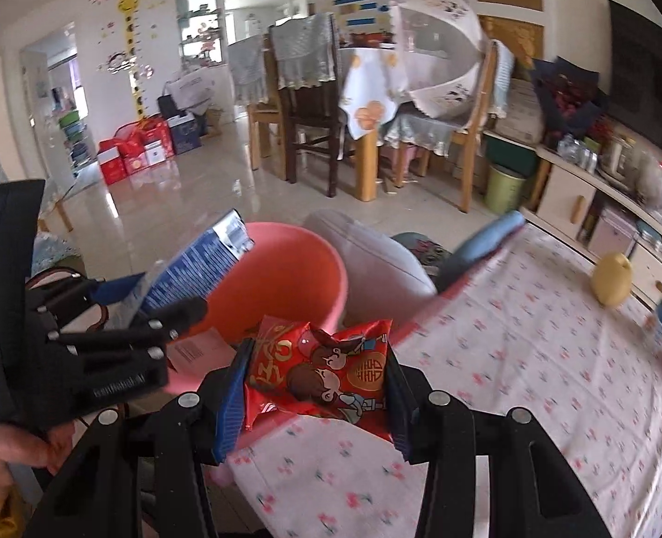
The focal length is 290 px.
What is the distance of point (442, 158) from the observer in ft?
5.62

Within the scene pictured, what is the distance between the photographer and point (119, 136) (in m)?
2.00

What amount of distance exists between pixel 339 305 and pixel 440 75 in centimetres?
137.1

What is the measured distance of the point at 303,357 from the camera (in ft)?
0.33

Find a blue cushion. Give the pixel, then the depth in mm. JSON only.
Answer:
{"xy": [479, 248], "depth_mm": 371}

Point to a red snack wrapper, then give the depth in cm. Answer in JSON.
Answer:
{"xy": [321, 369], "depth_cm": 9.7}

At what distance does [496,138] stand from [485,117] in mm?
151

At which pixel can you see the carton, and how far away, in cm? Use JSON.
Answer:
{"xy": [197, 267], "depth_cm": 17.4}

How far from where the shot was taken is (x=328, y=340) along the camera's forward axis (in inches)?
4.09

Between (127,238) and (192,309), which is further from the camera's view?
(127,238)

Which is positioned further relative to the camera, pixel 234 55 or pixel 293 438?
pixel 234 55

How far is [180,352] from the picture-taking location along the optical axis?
0.834ft

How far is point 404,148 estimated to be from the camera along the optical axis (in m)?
1.44

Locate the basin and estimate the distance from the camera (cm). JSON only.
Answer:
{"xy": [297, 267], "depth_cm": 33.0}

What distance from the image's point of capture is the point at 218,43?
109.66 inches

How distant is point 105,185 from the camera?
207.3cm

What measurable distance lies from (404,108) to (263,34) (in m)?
0.82

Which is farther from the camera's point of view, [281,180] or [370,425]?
[281,180]

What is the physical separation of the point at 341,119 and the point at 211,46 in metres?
3.25

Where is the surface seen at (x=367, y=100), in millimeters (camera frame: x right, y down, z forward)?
(168, -739, 1097)

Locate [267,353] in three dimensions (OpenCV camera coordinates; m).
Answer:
(-0.023, 0.030, 0.099)
